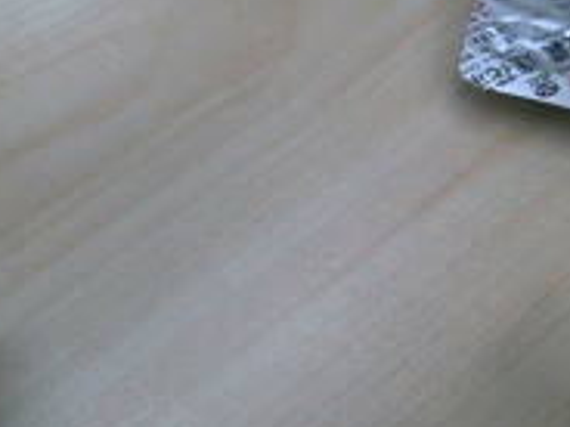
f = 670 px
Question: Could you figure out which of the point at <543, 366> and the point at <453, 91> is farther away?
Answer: the point at <453, 91>

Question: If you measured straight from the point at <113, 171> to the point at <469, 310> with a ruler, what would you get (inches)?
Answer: 2.5 inches

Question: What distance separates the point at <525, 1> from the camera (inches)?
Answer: 5.3 inches

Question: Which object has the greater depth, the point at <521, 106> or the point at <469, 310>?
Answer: the point at <521, 106>

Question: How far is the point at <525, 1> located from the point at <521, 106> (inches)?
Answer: 0.8 inches

